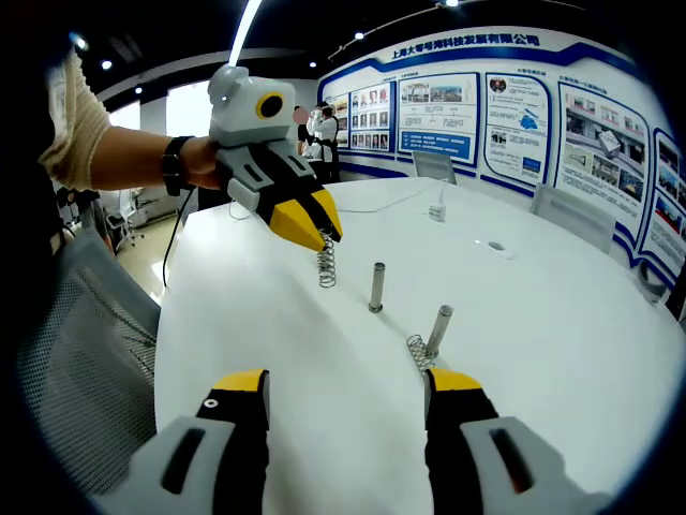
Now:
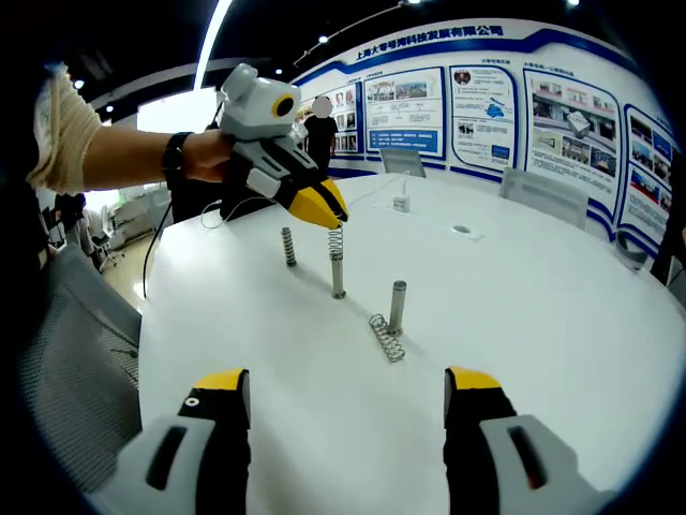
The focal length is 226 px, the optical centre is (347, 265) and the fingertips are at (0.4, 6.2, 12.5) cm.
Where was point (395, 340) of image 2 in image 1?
[430, 362]
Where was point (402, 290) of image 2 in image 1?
[447, 315]
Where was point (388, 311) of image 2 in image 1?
[428, 333]
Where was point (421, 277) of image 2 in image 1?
[458, 296]
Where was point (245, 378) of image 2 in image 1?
[266, 379]
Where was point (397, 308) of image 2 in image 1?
[438, 332]
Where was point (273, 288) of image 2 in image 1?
[302, 292]
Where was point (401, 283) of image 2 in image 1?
[447, 308]
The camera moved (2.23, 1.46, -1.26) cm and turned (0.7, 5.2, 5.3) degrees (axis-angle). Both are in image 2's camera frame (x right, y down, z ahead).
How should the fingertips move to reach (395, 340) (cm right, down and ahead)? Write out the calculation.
Match in image 1: (430, 362)
Lens distortion: too large to triangulate
Estimated depth ≈ 19.3 cm
Right of the camera ≈ 4.3 cm
Down from the camera ≈ 6.8 cm
Offset = (right, down, depth) - fingertips = (4.3, 6.8, 19.3) - (0.4, 6.2, 12.5) = (3.9, 0.6, 6.8) cm
Between the fingers? no
